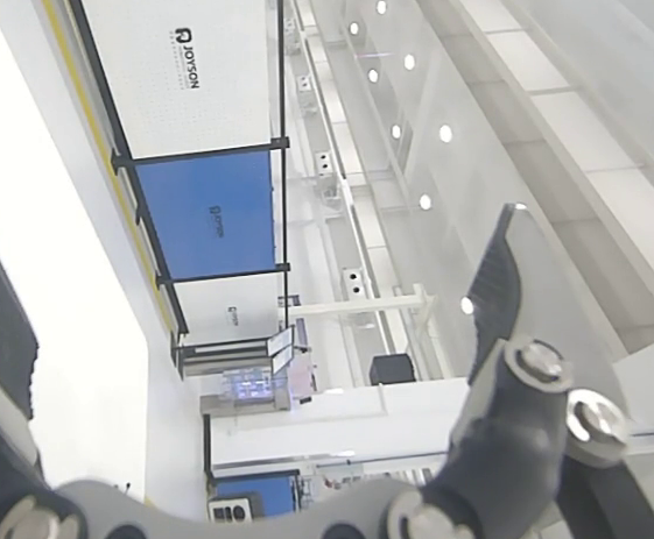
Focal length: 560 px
<question>What distance is the surface at [344, 249] from the camera at? Answer in a sentence.</question>
<answer>Its depth is about 6.11m.</answer>
<question>Depth of the surface at [479, 189] from the viewer? Tell me briefly.</question>
<answer>Depth: 5.06m.</answer>
<question>Tell me the distance between the camera and the surface at [449, 235]. Answer in a sentence.</question>
<answer>It's roughly 5.59m from the lens.</answer>
<question>Please compute the straight-line distance between the surface at [166, 133] and the surface at [231, 15]. Tell me briefly.</question>
<answer>About 0.67m, straight-line.</answer>
<question>Which is nearest the camera out of the surface at [309, 225] and the surface at [527, 174]? Tell me briefly.</question>
<answer>Going with the surface at [527, 174].</answer>
<question>farther from camera: the surface at [166, 133] than the surface at [231, 15]?</question>
<answer>yes</answer>
